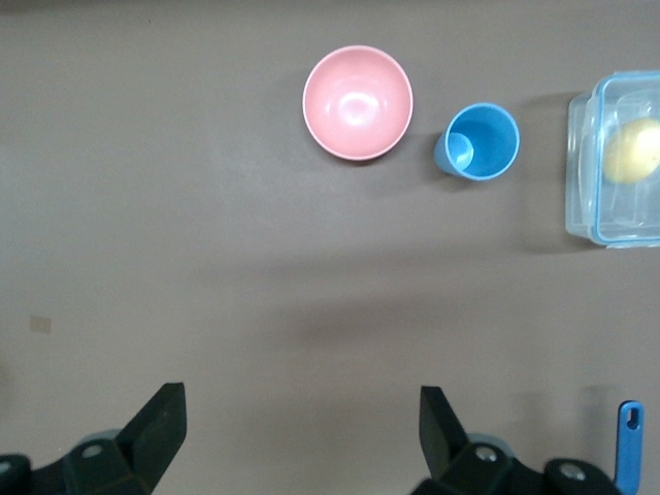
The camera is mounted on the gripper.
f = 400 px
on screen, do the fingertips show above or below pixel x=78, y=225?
below

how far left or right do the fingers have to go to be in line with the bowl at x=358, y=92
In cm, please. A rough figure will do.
right 5 cm

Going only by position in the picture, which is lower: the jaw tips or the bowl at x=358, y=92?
the jaw tips

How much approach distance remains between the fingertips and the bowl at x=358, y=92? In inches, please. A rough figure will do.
15 in

